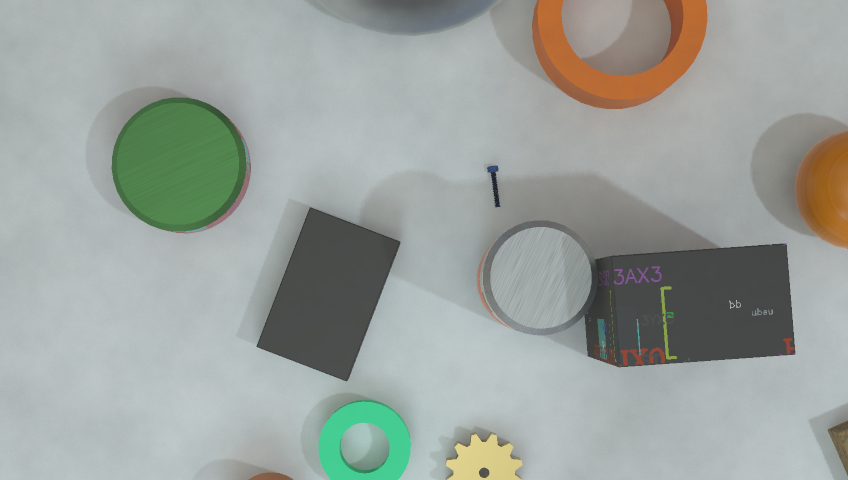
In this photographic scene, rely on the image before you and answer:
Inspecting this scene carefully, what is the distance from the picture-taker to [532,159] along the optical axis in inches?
39.63

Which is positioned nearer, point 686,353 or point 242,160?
point 686,353

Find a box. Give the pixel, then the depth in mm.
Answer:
(328, 294), 979 mm

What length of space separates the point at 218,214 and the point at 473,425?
213 millimetres

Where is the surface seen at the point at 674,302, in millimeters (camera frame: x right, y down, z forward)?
(137, 34, 843)

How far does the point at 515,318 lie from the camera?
881 mm

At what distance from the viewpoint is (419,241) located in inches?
39.55

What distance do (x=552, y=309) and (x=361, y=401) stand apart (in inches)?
6.54

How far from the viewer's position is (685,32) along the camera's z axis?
96.2 centimetres

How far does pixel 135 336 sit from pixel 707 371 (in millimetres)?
371

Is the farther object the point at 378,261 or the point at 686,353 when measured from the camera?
the point at 378,261

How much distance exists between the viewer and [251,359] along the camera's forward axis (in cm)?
100.1

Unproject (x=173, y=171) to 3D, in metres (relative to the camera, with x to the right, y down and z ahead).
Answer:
(-0.157, -0.043, 0.971)

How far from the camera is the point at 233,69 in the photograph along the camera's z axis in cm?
100.9

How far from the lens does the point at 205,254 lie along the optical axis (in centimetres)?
100.4

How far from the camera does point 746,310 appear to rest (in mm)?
843

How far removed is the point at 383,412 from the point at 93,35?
12.19 inches
